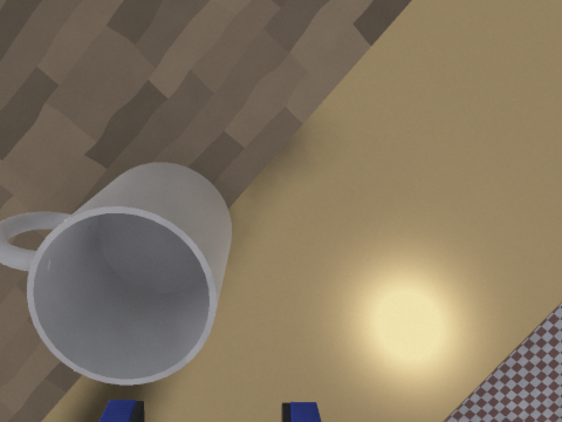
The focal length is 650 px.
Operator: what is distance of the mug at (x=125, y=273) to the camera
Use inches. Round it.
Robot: 16 in
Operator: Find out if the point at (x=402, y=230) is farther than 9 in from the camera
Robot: yes
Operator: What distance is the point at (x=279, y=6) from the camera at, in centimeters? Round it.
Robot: 37 cm
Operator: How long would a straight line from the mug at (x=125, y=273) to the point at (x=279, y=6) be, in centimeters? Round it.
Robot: 19 cm
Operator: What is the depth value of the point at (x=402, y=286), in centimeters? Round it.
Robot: 41 cm
